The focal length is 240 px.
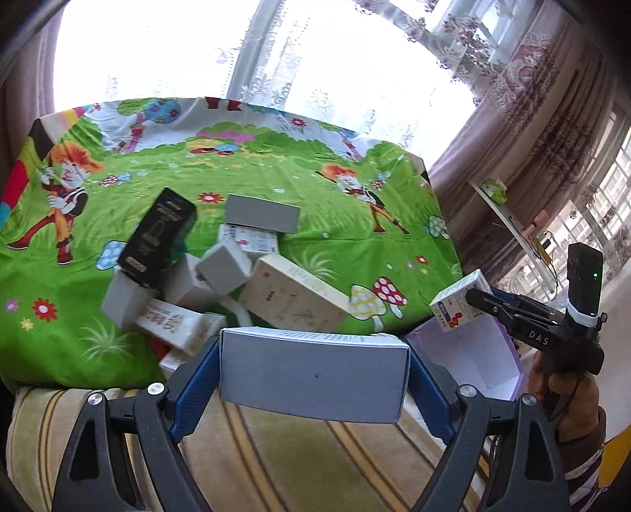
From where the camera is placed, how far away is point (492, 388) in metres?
0.427

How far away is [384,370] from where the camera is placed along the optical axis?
8.7 centimetres

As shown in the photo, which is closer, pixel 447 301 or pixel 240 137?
pixel 447 301

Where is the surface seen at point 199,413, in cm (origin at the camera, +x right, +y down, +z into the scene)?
(-4.1, 5.1, 7.1)

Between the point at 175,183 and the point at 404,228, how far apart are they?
1.519ft

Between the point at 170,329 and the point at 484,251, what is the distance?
1870 mm

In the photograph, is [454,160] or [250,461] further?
[454,160]

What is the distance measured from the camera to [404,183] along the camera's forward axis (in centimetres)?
56.3

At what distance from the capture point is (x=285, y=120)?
1.945ft

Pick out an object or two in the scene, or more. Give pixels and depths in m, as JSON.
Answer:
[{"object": "long white box", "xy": [312, 372], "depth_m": 0.092}, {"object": "black box", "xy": [158, 236], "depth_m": 0.176}, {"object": "bin", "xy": [473, 355], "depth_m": 0.485}]

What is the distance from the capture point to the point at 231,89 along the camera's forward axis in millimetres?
541

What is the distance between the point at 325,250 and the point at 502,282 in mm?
1786

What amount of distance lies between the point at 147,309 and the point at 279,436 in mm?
154

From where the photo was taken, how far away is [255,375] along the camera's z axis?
0.096 metres

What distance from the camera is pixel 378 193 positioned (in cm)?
57.0

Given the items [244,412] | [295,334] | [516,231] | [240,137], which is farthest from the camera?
[516,231]

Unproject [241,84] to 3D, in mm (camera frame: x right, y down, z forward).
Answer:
(-202, -550, 533)

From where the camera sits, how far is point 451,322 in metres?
0.239
